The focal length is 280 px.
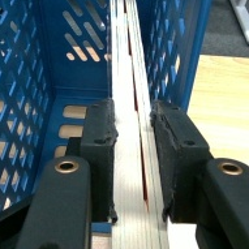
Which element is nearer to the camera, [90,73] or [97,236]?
[97,236]

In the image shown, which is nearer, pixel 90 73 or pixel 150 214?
pixel 150 214

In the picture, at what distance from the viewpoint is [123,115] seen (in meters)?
0.109

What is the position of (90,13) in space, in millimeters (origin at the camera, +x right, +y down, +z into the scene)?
(-25, -82, 205)

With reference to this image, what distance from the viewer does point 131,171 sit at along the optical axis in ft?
0.295

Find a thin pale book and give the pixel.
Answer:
[124, 37]

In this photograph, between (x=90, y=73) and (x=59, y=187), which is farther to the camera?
(x=90, y=73)

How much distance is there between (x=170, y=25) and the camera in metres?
0.130

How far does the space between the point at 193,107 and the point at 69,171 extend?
232mm

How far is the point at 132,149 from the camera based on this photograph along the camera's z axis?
0.313 feet

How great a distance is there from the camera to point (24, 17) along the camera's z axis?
169 millimetres

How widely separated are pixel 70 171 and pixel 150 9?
16.4 cm

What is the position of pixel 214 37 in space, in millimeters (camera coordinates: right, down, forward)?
(437, -428, 1392)

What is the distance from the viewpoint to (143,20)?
207 mm

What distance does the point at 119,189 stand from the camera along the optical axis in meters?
0.085

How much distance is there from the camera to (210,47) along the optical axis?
1.336 m

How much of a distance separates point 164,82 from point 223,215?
7.4cm

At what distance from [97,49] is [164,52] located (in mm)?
110
